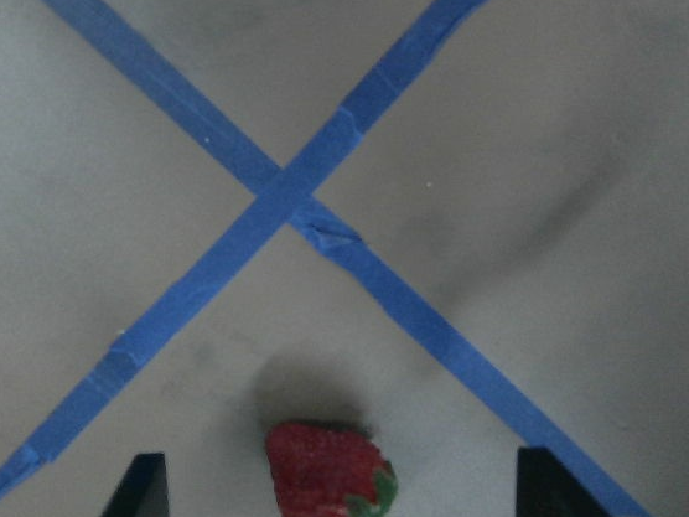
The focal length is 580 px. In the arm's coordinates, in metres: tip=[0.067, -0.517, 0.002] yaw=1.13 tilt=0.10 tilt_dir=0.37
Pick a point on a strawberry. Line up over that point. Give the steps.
Strawberry: pixel (335, 484)
Spot straight below the gripper: (337, 463)
Error right in the picture ≈ -0.003 m
Error up in the picture ≈ 0.003 m
Picture right, in the arm's axes = (cos(yaw), sin(yaw)) = (cos(1.13), sin(1.13)) = (0.427, 0.904)
Picture up, in the arm's axes = (-sin(yaw), cos(yaw)) = (-0.904, 0.427)
Move = error right × picture right + error up × picture up = -0.003 × (0.427, 0.904) + 0.003 × (-0.904, 0.427) = (-0.004, -0.001) m
New position = tip + move = (0.067, -0.517) + (-0.004, -0.001) = (0.063, -0.518) m
Distance to move = √((-0.004)² + (-0.001)²) = 0.004 m
Lined up before the move (within 0.02 m)? 0.004 < 0.02, so yes
